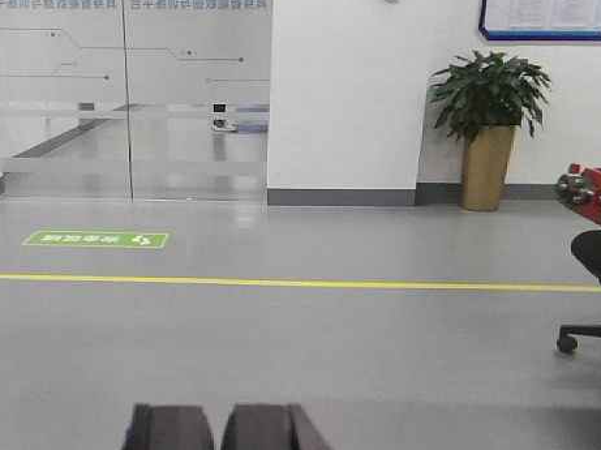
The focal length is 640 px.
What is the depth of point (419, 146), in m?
4.132
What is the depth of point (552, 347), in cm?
228.1
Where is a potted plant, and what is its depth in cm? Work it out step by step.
Location: (488, 94)
Edge pixels: (461, 197), (500, 53)
Span in pixels = √((500 − 461)² + (197 − 53)²) = 149 px
Real span ≈ 90.2 cm
Depth = focal length × real span / span in pixels = 640 × 90.2 / 149 = 387.4 cm
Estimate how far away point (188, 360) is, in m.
2.175
